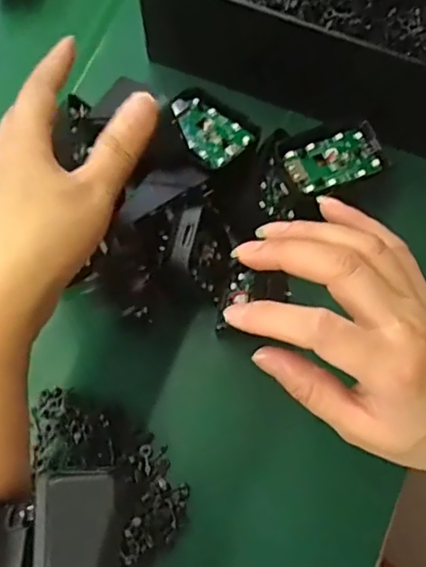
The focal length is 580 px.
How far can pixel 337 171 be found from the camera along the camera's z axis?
353mm

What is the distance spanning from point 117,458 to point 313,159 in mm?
213

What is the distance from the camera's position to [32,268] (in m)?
0.23

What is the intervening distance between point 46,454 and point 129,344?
81 millimetres

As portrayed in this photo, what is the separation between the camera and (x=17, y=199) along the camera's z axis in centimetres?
24.1

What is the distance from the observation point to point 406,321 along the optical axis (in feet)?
0.84

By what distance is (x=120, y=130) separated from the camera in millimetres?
263

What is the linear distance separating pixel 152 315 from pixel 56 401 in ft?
0.26

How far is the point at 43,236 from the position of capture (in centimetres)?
23.8

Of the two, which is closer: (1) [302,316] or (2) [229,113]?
(1) [302,316]

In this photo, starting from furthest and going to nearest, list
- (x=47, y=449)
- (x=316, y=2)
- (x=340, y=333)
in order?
(x=316, y=2) → (x=47, y=449) → (x=340, y=333)

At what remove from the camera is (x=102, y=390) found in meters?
0.36

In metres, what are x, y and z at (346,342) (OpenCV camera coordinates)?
(0.056, 0.025, 0.246)

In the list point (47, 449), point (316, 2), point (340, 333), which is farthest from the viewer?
point (316, 2)

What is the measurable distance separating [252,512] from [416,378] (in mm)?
157

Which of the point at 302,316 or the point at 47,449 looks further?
the point at 47,449

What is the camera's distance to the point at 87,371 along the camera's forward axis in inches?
14.19

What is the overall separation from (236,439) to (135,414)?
0.215 ft

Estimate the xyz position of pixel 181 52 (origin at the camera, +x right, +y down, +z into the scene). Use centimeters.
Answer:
(-2.4, -17.2, 43.2)

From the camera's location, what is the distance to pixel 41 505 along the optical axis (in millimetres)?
213

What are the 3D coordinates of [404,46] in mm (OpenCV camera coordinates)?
(127, -157, 386)

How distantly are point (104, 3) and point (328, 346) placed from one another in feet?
1.11
